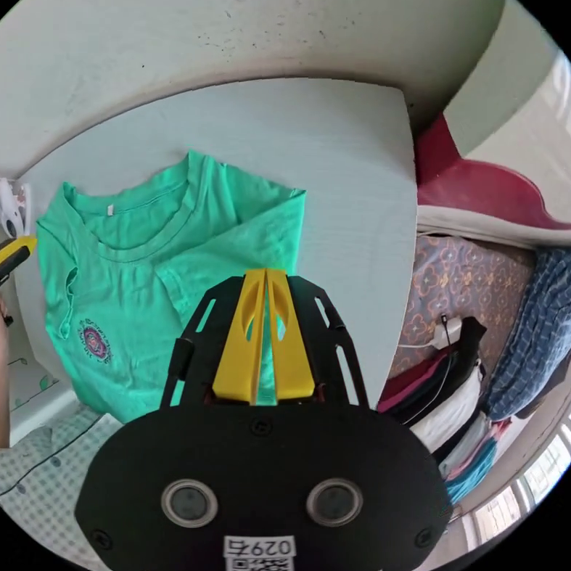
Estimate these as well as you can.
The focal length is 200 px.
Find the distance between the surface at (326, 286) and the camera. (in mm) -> 204 mm.
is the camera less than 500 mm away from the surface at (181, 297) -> Yes.
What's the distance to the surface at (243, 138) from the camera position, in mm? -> 171 mm.
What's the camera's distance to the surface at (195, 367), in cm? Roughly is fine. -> 6 cm.
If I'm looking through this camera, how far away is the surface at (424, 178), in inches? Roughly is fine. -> 7 in.
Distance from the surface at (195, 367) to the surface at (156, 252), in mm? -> 183 mm.
